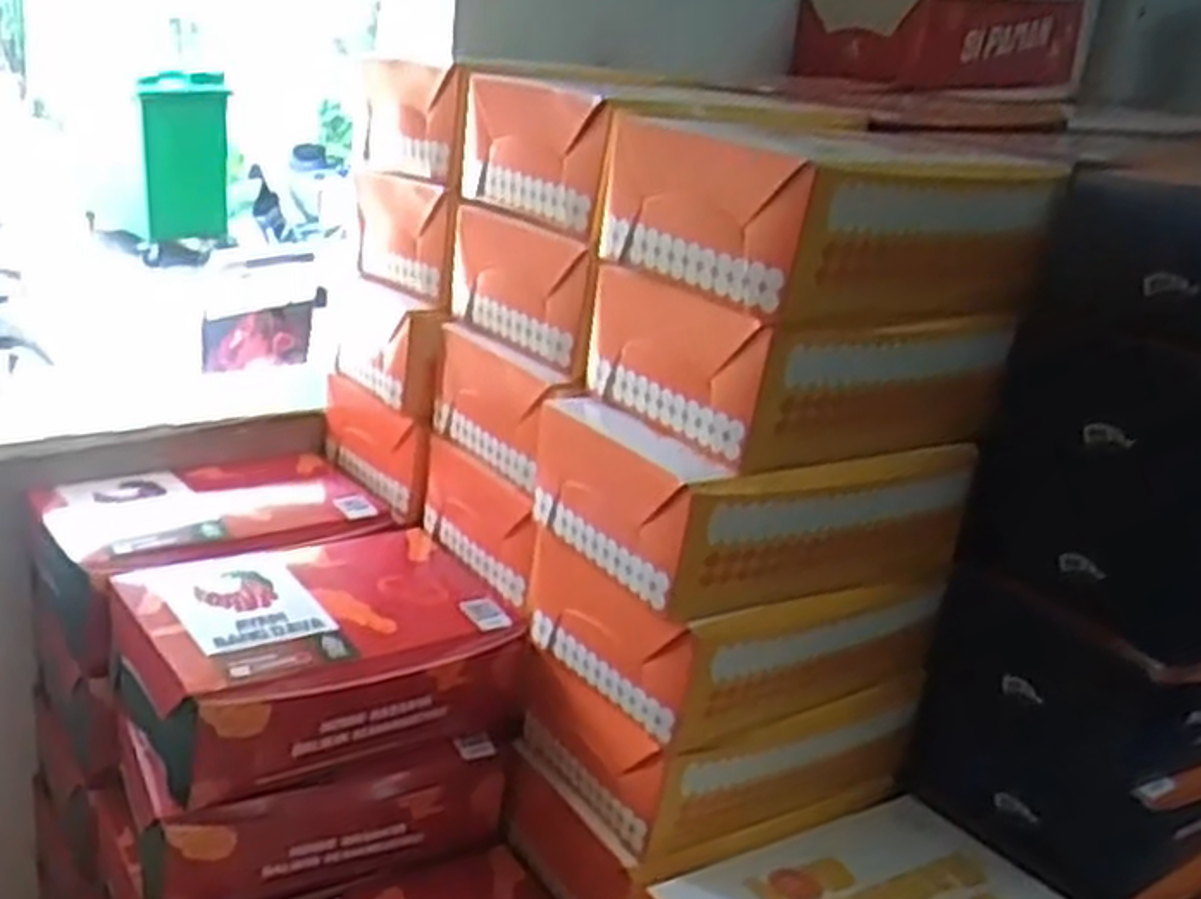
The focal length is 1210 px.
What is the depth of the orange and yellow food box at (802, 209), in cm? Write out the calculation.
Opposite edges: (602, 209), (1040, 248)
Real size ≈ 19.4 cm
Apparent size = √((1040 - 602)² + (248 - 209)²) = 440 px
Depth = focal length × real size / apparent size = 1210 × 19.4 / 440 = 53.4 cm
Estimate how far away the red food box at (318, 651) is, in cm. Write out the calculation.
Opposite edges: (119, 710), (515, 610)
Real size ≈ 20.2 cm
Apparent size = √((515 - 119)² + (710 - 610)²) = 408 px
Depth = focal length × real size / apparent size = 1210 × 20.2 / 408 = 59.9 cm
